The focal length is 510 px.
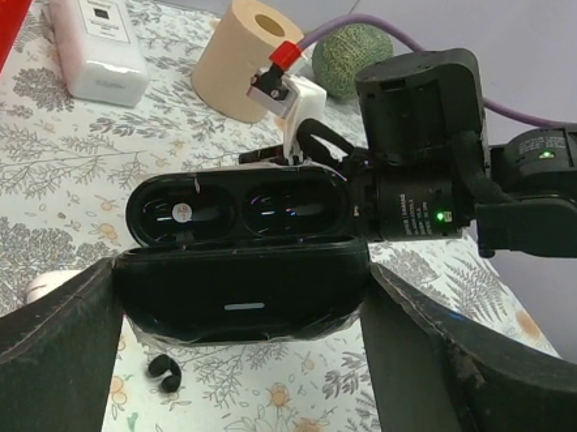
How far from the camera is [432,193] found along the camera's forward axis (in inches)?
12.78

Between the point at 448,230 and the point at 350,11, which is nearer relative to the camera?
the point at 448,230

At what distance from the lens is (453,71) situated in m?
0.292

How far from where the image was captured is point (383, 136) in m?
0.319

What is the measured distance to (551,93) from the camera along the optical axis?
0.731 m

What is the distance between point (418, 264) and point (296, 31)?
319mm

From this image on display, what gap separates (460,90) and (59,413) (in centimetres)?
26.9

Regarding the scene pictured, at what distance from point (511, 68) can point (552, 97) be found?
7.4cm

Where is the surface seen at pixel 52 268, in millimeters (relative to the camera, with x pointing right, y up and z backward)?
(-173, -38, -362)

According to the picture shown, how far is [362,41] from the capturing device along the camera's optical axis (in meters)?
0.737

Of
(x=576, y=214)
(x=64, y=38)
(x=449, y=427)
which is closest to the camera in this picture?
(x=449, y=427)

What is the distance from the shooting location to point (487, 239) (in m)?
0.309

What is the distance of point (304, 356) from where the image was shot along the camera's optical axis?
0.446m

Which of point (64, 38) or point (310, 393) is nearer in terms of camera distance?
point (310, 393)

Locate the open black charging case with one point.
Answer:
(244,315)

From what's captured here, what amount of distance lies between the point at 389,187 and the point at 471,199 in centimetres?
5.0

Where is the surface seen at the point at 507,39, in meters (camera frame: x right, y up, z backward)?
(0.318, 0.257, -0.768)

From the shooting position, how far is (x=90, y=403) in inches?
4.55
